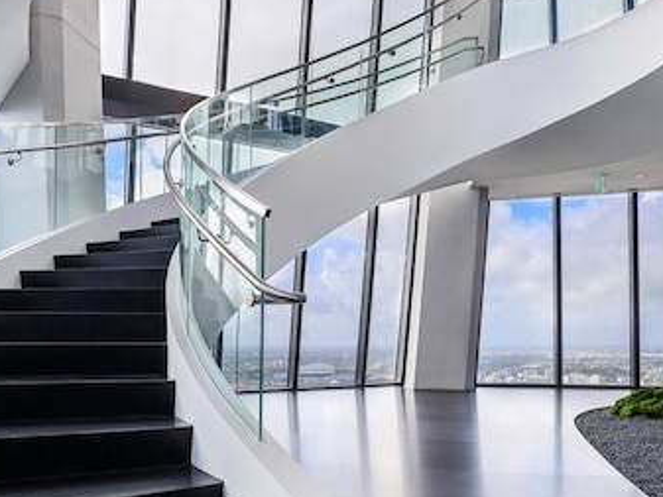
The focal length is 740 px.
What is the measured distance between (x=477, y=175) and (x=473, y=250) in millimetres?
1980

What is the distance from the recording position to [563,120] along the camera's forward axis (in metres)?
7.90

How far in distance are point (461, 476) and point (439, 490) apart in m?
0.49

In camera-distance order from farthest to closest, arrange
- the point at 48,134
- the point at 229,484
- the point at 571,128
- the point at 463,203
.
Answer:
the point at 463,203, the point at 571,128, the point at 48,134, the point at 229,484

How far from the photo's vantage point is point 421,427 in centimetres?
752

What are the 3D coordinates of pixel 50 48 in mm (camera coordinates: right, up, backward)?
(-3186, 2271, -8141)

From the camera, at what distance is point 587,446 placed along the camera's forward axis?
6.46 metres

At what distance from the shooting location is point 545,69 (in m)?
8.09

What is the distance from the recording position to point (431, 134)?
8.63 metres

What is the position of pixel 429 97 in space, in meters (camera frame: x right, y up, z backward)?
(1.11, 1.75, -8.75)

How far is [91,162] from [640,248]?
380 inches

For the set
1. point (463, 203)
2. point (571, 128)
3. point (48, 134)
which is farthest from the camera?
point (463, 203)

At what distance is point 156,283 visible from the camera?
16.9 feet

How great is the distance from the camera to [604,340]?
12.9 meters

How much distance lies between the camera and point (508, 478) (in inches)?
197

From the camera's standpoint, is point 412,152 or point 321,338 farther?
point 321,338

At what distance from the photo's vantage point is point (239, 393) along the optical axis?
12.1 feet

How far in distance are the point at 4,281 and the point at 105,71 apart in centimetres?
547

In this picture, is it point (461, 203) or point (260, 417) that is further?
point (461, 203)

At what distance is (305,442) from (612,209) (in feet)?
29.1

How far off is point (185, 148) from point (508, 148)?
4.70m

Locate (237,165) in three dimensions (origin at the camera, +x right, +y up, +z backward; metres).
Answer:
(-0.93, 0.80, -7.18)

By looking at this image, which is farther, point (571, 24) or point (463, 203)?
point (463, 203)
